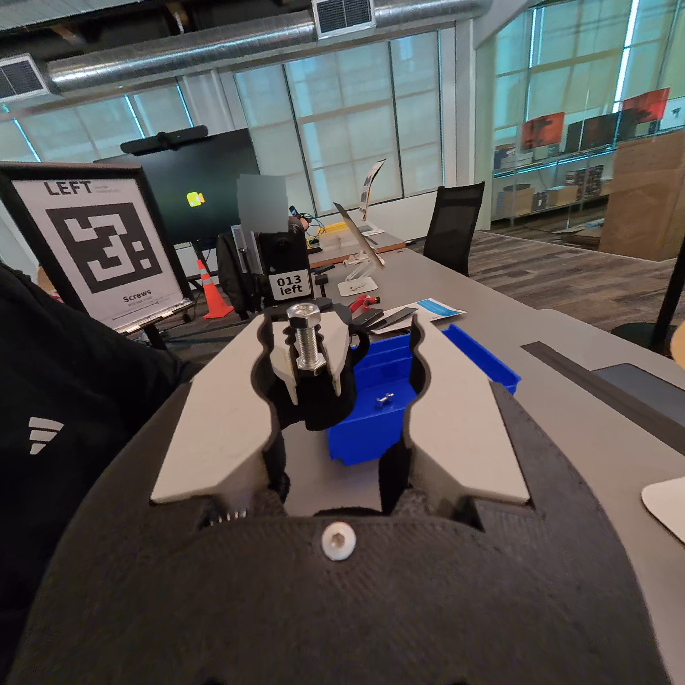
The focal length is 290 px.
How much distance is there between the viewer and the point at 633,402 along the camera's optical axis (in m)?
0.46

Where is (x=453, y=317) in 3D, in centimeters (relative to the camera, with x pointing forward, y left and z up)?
(87.8, -33.9, 7.7)

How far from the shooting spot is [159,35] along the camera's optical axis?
3.45m

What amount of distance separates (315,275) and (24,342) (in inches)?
59.68

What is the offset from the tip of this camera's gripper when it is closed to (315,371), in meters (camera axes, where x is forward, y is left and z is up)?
(0.013, 0.016, -0.031)

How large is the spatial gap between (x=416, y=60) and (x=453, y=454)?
5932 millimetres

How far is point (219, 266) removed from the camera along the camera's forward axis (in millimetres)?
2122

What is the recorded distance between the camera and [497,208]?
16.244 feet

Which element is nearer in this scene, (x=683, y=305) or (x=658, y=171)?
(x=683, y=305)

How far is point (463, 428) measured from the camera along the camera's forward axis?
7.5 cm

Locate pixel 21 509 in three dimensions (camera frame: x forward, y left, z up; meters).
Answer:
(0.218, 0.244, -0.127)

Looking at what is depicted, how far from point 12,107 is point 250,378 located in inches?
241.68

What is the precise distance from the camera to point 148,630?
1.57 inches

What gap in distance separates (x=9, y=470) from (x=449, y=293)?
43.10 inches

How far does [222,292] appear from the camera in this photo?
4.63 m

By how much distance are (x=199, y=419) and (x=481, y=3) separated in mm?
5577

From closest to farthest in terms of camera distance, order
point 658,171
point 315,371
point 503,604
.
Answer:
point 503,604
point 315,371
point 658,171

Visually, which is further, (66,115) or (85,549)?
(66,115)

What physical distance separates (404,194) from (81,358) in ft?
18.04

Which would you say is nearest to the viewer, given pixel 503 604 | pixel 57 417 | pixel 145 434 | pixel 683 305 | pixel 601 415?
pixel 503 604

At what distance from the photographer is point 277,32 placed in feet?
10.87

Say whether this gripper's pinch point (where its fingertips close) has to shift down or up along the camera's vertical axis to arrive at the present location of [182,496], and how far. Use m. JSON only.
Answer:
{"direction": "down", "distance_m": 0.047}

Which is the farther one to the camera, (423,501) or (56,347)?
(56,347)

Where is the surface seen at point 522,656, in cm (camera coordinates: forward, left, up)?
(3.8, -2.4, -4.2)

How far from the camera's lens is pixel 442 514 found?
6.9 centimetres

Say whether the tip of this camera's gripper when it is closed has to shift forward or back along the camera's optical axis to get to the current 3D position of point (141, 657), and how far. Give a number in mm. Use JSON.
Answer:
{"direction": "back", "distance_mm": 115}

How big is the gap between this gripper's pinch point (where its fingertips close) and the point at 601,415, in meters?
0.52
